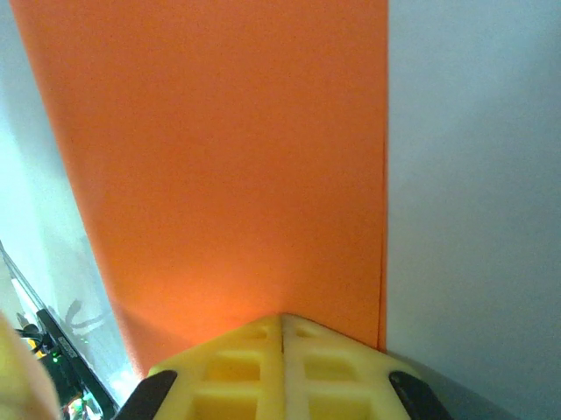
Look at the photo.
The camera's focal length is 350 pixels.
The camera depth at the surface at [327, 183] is 0.072 m.
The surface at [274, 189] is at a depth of 0.082 m.
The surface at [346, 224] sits 0.072 m from the camera.
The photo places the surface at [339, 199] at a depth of 0.071 m.
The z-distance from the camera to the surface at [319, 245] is 0.079 m.
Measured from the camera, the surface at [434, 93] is 0.051 m away.
